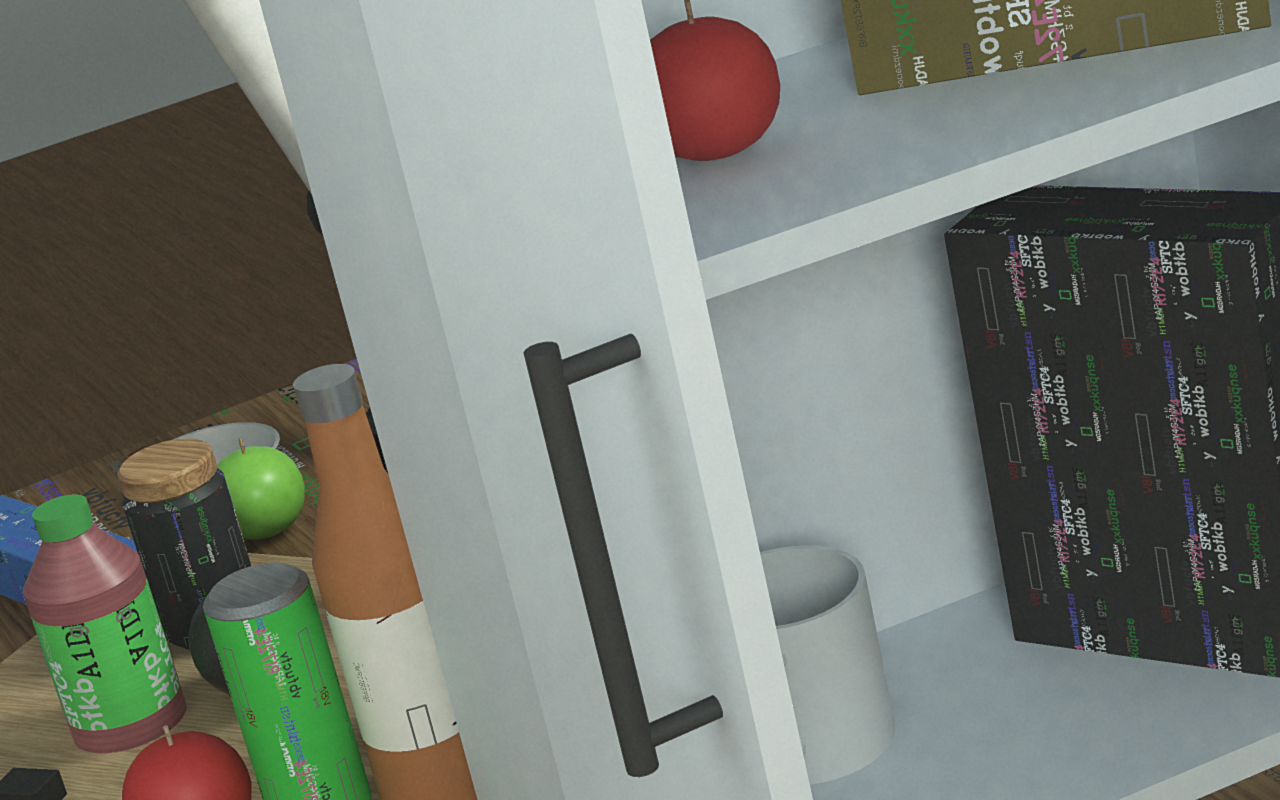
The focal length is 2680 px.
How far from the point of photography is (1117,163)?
4.435 feet

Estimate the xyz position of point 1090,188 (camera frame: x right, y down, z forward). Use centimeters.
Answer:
(21.4, -10.0, 127.2)

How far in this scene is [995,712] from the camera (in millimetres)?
1290

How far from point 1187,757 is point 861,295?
275 mm

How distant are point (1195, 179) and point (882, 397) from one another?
0.200 meters

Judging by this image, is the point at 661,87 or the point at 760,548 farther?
the point at 760,548

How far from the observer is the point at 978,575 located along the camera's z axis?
1.398 m

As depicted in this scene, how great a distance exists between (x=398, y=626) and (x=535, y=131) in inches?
19.87

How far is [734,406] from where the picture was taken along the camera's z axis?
1314 millimetres

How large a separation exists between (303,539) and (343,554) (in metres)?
0.397

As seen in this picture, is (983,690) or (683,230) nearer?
(683,230)

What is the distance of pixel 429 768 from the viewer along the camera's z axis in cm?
132.7

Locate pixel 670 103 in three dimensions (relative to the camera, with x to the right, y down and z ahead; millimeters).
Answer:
(13, -124, 1118)

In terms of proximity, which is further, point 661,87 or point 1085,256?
point 1085,256

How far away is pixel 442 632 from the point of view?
4.145ft

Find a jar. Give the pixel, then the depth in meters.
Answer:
[181,527], 1.523 meters

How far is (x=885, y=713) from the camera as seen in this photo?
1279 millimetres

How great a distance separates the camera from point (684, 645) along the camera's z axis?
0.884m
